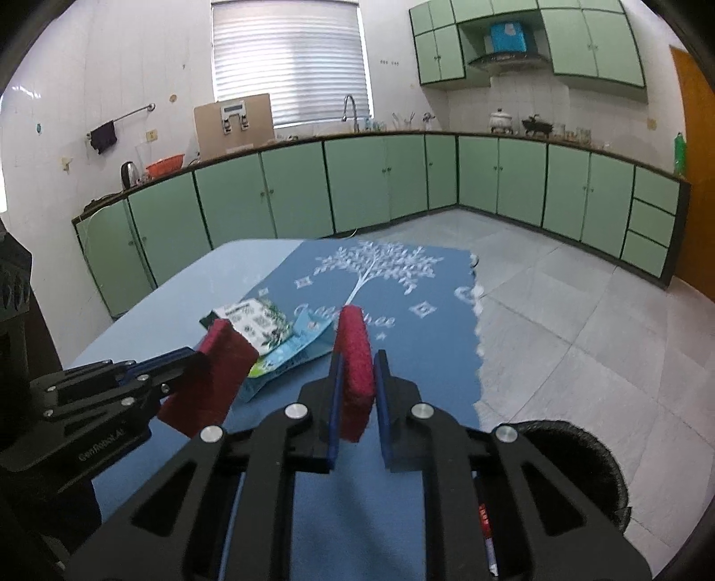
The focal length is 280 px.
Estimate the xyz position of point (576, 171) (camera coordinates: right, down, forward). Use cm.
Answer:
(153.5, -85.4, 133.2)

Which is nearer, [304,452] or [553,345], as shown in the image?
[304,452]

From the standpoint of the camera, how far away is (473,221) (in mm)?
2130

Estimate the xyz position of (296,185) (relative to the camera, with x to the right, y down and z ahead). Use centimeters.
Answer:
(-41.3, -70.5, 166.8)

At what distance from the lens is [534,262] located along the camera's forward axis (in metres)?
1.427

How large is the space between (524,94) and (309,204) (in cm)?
228.7

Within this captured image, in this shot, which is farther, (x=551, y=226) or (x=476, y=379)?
(x=551, y=226)

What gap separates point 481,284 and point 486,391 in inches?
26.51

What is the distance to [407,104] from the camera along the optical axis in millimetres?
2308

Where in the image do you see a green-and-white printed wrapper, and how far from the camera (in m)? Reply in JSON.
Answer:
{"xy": [255, 323], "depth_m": 0.275}

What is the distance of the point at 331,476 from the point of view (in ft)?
0.544

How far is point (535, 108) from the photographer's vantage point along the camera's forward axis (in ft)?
5.576

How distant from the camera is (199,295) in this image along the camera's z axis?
42.0 cm

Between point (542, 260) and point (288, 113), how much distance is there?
2.178 metres

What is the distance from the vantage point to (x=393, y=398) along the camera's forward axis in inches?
3.50

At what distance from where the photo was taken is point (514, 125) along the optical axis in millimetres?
1988

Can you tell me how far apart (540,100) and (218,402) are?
292.0 centimetres

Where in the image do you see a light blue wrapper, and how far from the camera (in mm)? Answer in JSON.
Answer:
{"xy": [297, 352], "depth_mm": 250}

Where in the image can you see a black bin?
[576, 451]

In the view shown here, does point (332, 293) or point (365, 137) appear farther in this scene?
point (365, 137)
